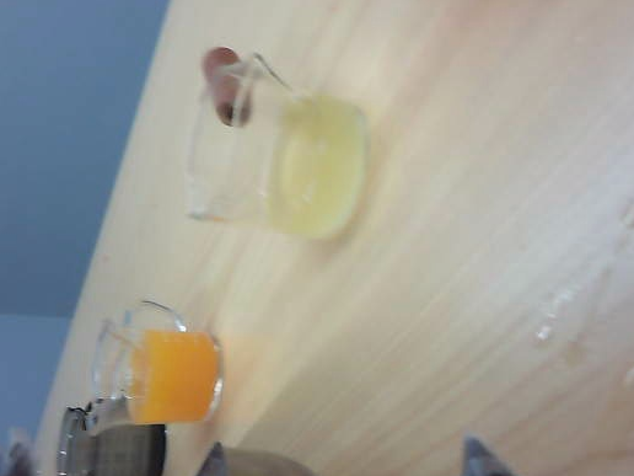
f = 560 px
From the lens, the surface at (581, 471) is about 123 mm away.
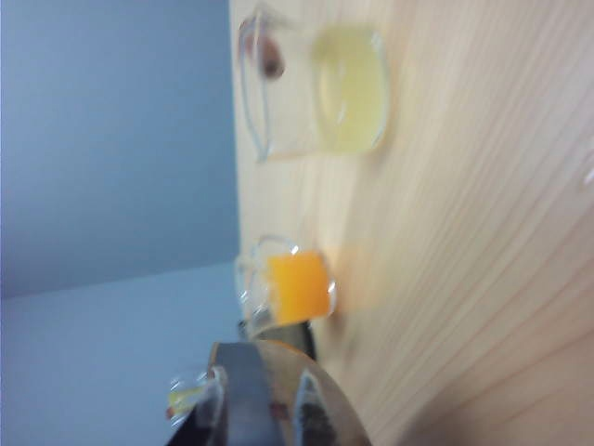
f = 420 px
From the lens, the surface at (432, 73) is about 146 mm away.
